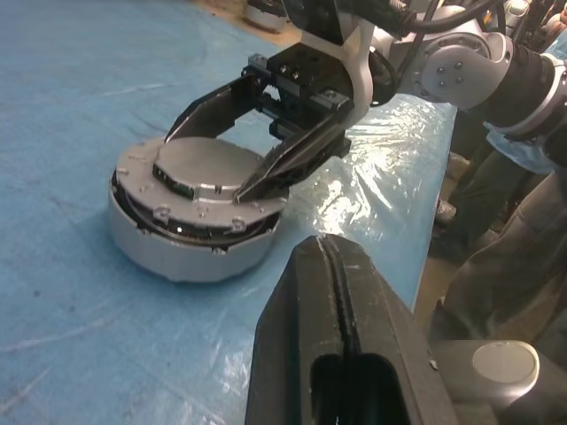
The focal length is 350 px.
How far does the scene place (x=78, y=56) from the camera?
36.2 cm

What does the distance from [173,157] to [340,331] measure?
143 millimetres

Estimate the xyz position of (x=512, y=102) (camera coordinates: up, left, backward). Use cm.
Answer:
(8.4, -16.6, -25.3)

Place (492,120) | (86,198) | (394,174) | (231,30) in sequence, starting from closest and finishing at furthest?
(86,198), (492,120), (394,174), (231,30)

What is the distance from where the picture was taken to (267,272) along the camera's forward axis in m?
0.207

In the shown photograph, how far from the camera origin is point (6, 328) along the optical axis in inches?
5.51

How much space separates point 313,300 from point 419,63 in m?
0.230

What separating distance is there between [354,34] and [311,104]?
0.145 ft

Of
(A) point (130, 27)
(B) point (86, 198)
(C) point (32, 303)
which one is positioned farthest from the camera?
(A) point (130, 27)

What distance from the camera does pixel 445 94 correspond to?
25.6 centimetres

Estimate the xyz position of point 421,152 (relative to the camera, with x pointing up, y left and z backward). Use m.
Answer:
(0.083, -0.176, -0.455)

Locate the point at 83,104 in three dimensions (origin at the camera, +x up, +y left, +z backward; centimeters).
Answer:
(9.5, 17.2, -29.0)

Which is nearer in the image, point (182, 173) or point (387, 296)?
point (387, 296)

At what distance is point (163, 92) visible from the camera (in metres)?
0.353

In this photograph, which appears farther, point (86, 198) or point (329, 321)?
point (86, 198)

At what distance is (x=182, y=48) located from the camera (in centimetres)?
48.5

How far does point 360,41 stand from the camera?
194mm

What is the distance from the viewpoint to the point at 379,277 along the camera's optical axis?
0.074 meters

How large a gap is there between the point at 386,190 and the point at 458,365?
0.208 meters

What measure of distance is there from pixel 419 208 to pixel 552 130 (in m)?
0.121

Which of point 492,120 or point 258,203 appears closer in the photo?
point 258,203

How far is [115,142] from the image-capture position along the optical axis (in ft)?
0.858
